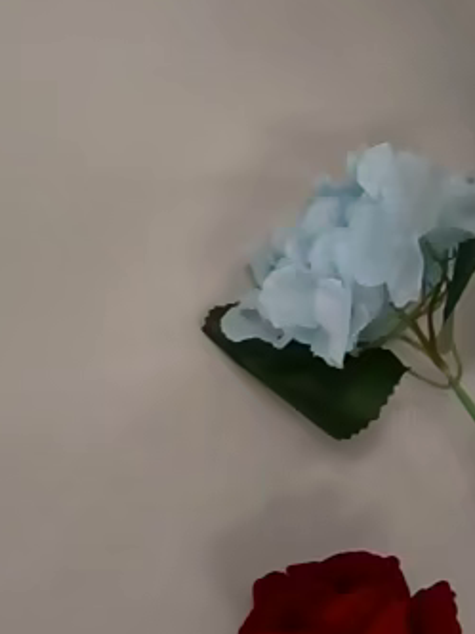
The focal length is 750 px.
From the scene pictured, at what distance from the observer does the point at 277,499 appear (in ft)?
1.15

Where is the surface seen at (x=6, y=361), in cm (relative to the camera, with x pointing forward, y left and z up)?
(32.1, 9.9, -1.9)

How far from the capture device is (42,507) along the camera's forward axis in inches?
12.16

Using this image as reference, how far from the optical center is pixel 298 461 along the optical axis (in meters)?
0.36

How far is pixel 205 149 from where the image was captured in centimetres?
39.3

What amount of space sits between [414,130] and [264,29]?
0.11 metres

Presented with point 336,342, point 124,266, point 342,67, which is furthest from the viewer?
point 342,67

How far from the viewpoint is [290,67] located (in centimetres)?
43.3

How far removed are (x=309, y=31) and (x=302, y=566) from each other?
1.002 ft

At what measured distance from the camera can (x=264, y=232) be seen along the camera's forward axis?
1.283 ft

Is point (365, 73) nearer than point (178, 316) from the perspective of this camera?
No

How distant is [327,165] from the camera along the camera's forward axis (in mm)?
421

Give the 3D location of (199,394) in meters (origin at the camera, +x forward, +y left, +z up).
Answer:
(0.350, 0.018, -0.036)

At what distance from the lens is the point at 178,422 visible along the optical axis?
1.123 feet

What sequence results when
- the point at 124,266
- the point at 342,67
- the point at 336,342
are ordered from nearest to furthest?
1. the point at 336,342
2. the point at 124,266
3. the point at 342,67

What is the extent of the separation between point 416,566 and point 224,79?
0.898 ft

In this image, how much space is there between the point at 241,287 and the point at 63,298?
3.49 inches

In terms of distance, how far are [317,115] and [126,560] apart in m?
0.26

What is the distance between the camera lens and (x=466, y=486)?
0.39 meters

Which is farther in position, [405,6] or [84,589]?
[405,6]

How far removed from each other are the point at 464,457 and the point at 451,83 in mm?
242

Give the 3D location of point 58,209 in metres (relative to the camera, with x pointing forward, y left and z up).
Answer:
(0.351, 0.085, 0.051)
